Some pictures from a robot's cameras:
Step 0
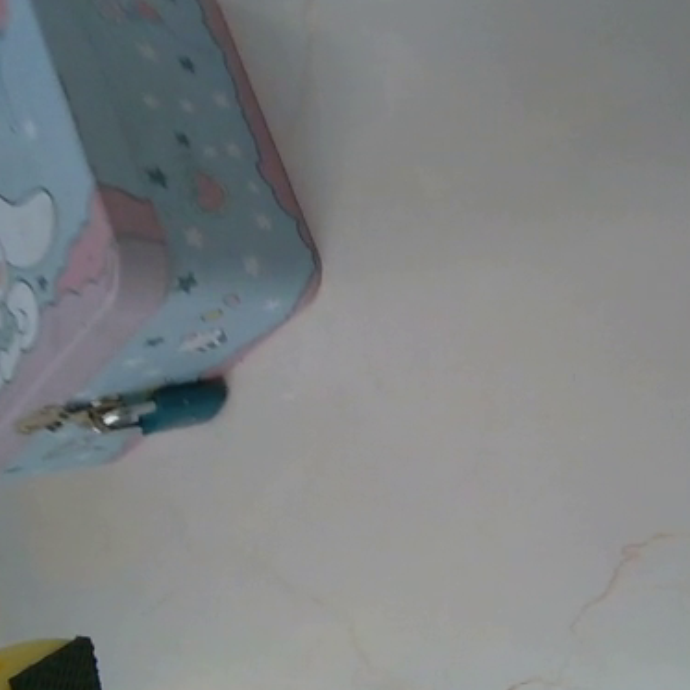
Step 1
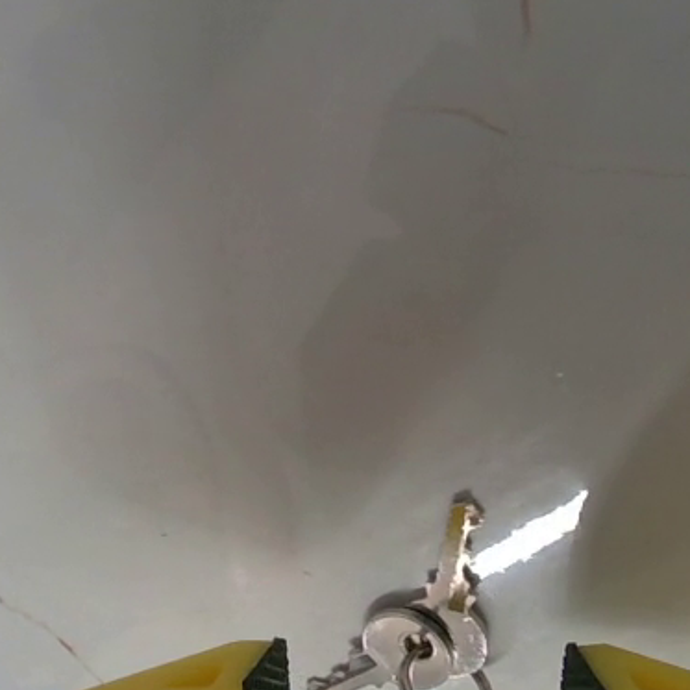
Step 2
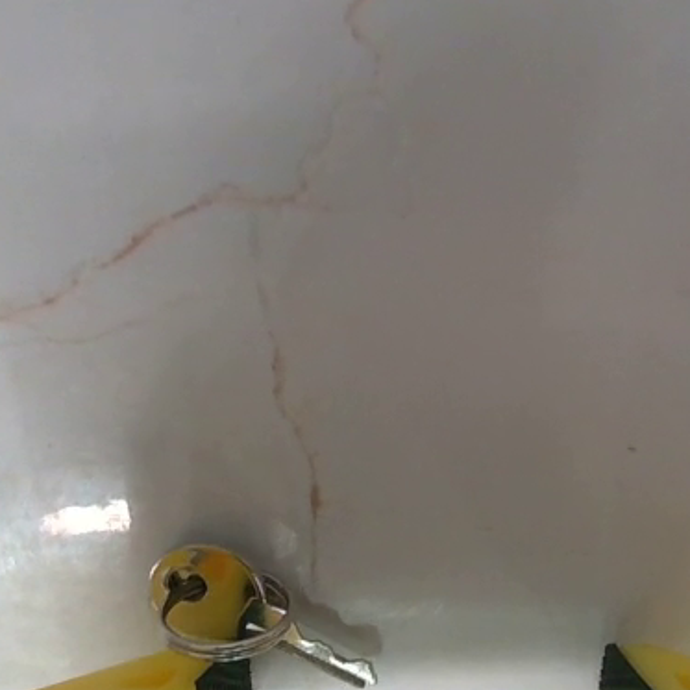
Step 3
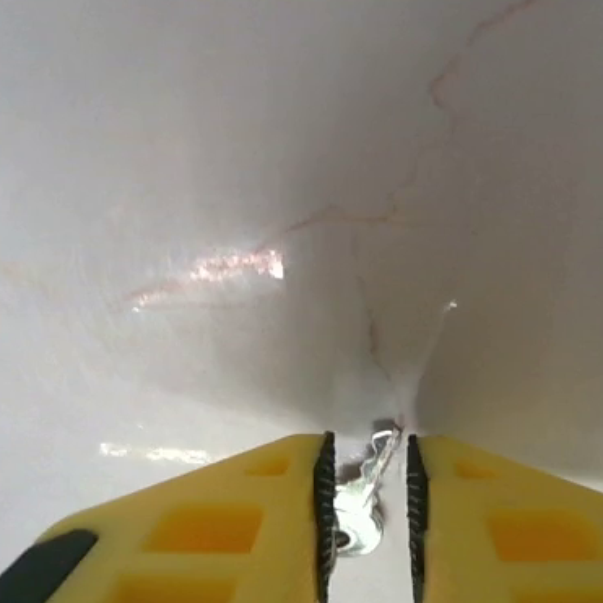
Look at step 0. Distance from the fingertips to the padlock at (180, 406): 20 cm.
